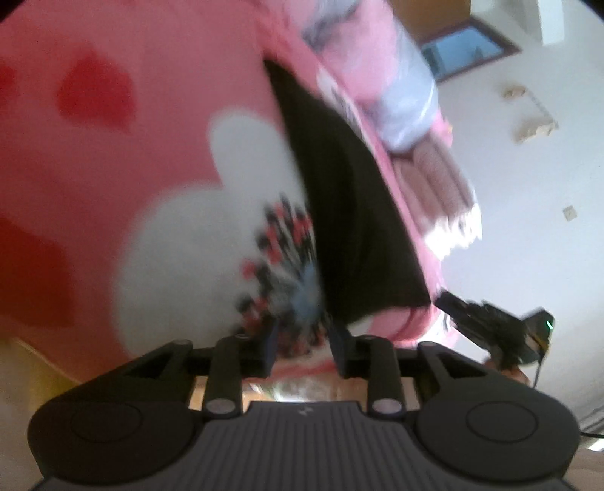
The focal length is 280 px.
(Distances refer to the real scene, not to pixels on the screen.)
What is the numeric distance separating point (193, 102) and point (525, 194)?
6.470 ft

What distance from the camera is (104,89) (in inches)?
3.41

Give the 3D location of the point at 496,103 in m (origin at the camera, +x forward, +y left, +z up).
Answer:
(1.550, -1.479, 1.204)

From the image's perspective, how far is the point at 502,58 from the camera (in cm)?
152.3

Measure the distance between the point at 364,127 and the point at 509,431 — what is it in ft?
2.521

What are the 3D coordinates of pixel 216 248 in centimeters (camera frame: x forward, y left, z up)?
(13.3, 4.2, 0.6)

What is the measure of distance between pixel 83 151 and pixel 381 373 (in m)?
0.134

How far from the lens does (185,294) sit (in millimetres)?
117

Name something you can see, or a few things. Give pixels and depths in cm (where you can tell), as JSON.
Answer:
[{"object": "black garment", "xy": [351, 212]}, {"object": "pink flowered blanket", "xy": [113, 189], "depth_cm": 9.2}]

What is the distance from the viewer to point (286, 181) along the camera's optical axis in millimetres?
197

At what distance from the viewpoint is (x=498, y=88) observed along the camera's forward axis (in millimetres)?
1545

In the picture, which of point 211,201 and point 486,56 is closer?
point 211,201

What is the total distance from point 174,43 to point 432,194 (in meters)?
0.778

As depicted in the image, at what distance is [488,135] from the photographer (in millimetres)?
1582

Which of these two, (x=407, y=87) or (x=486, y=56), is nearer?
(x=407, y=87)

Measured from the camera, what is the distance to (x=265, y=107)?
21.3 cm

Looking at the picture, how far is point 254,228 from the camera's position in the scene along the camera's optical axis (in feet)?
0.508

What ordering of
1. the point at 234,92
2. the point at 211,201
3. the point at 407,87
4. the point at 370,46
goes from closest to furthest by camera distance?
the point at 211,201 < the point at 234,92 < the point at 370,46 < the point at 407,87
